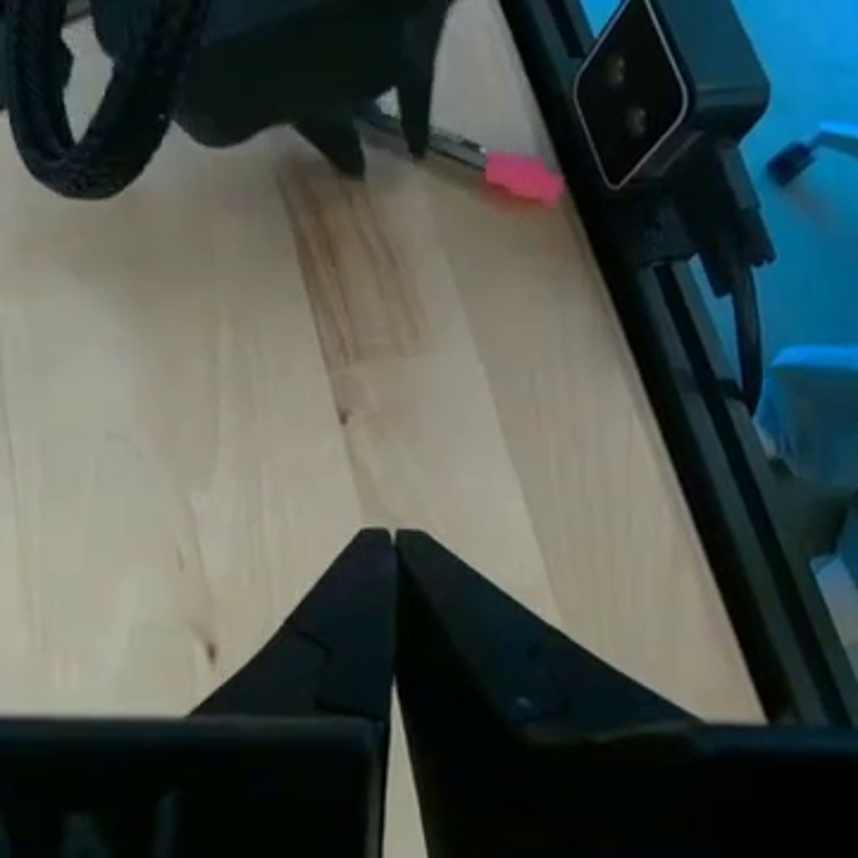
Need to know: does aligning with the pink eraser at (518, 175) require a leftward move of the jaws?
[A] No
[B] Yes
[A]
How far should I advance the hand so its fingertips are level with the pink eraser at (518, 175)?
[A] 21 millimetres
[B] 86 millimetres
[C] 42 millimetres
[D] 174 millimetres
[D]
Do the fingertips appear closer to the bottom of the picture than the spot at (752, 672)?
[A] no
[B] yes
[A]
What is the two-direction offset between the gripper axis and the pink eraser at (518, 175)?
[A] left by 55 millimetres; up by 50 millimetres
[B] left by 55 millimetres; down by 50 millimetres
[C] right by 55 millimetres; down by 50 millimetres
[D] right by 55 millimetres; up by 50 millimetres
[D]
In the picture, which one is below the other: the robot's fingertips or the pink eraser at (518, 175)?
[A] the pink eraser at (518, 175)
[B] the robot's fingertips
[B]
